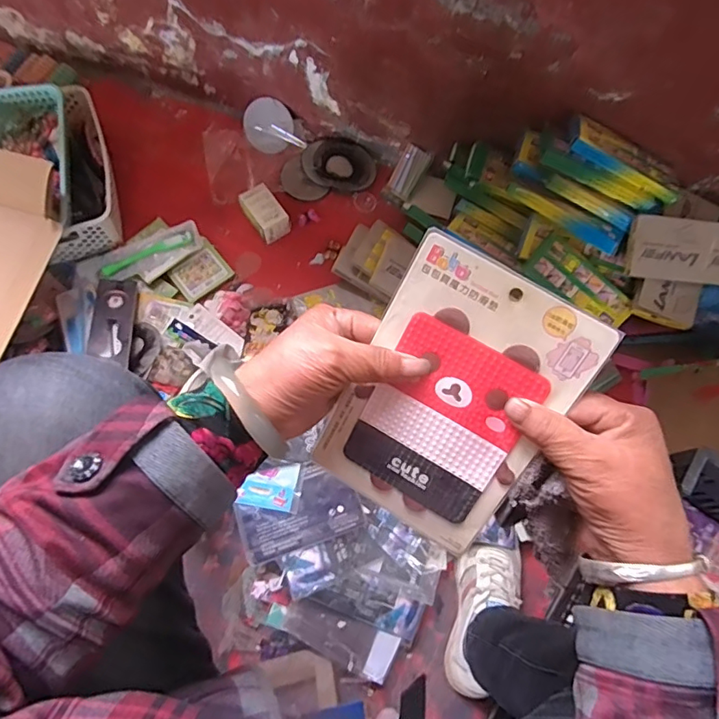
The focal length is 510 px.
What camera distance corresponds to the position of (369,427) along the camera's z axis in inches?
13.46

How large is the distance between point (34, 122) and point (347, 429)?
2.829 ft

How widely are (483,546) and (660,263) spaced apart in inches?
19.10

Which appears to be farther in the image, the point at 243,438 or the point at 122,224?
the point at 122,224

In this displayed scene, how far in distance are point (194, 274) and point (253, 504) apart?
1.330 ft

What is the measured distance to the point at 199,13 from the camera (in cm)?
79.2

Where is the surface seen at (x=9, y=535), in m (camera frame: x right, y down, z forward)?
(-0.183, 0.092, 0.268)

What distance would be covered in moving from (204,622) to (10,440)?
1.664 feet

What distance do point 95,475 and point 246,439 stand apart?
0.082 m

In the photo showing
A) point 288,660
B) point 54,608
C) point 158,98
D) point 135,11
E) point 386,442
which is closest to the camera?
point 54,608

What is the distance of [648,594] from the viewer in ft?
0.849

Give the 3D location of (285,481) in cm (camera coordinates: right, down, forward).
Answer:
(-10.4, 17.1, 71.4)

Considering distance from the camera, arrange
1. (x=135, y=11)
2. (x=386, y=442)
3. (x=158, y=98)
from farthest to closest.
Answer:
(x=158, y=98) > (x=135, y=11) > (x=386, y=442)

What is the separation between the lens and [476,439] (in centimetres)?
32.0

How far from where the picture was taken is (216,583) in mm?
736

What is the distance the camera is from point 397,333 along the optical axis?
31.9 cm

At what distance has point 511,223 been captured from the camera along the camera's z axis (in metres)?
0.869

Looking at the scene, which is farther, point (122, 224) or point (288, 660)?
point (122, 224)

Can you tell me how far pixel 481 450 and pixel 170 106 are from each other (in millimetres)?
966

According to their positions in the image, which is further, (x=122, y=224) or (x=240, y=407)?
(x=122, y=224)

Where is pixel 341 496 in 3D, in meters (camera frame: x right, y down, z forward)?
(-0.025, 0.190, 0.708)

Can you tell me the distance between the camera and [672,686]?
244 millimetres

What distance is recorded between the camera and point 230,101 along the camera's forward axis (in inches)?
37.56
